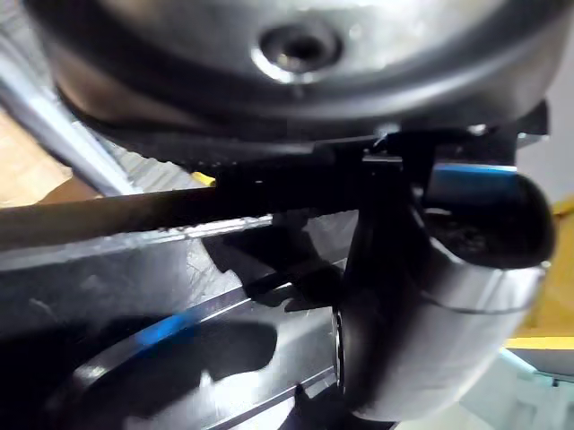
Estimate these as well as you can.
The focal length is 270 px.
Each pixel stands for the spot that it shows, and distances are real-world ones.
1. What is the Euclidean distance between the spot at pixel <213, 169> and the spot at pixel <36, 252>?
4.5 cm
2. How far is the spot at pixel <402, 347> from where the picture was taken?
6.1 cm
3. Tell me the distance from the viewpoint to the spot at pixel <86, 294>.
8.5 cm
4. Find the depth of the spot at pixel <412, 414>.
7.6 cm
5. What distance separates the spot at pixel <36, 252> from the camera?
6.1 cm
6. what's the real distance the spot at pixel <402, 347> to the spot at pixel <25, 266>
9.1 cm
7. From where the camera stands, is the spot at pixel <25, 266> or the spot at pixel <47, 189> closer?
the spot at pixel <25, 266>
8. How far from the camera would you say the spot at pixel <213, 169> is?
7.6 cm
